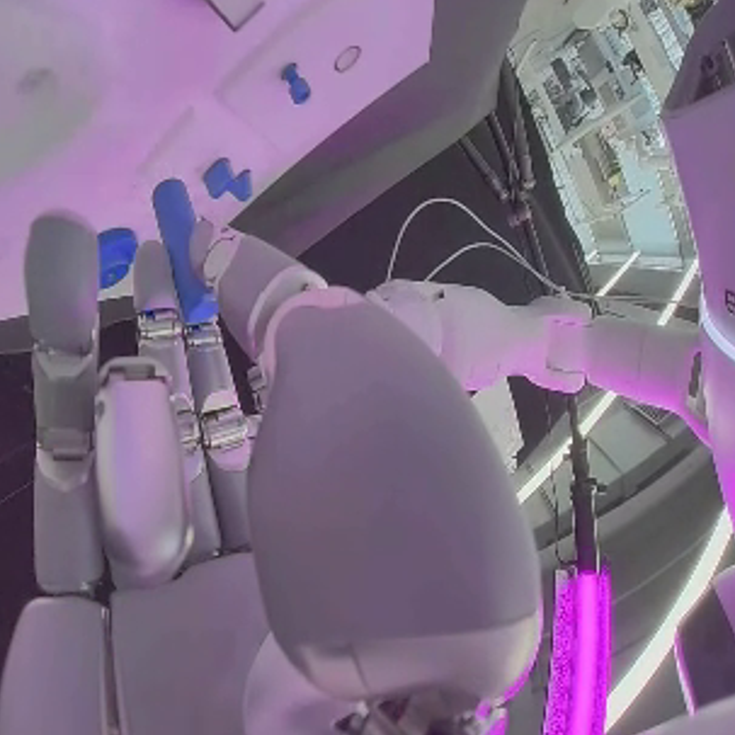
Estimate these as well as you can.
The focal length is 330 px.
(1) How much distance separates the camera from the spot at pixel (435, 141)? Report lengths in centimeters.
Solution: 56.3
(2) How far into the scene is the spot at pixel (493, 190), counting from the camera? Report lengths in centimeters.
Solution: 69.5
(3) Give the depth of the spot at pixel (411, 42) relative to the camera. Report lengths in centimeters.
Solution: 22.6
(4) What depth does the camera see the spot at pixel (15, 428) at? Report lengths in centimeters.
Solution: 42.3
